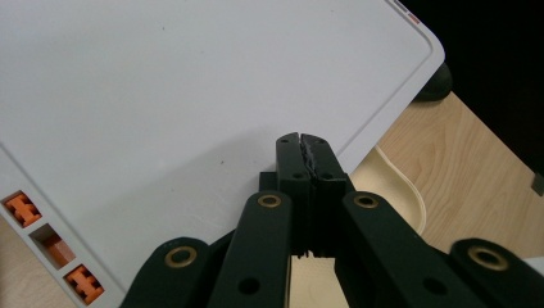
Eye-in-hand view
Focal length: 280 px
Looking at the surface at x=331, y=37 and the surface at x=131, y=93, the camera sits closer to the surface at x=131, y=93.
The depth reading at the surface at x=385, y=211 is 2.6 inches.
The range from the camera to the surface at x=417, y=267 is 2.0 inches.
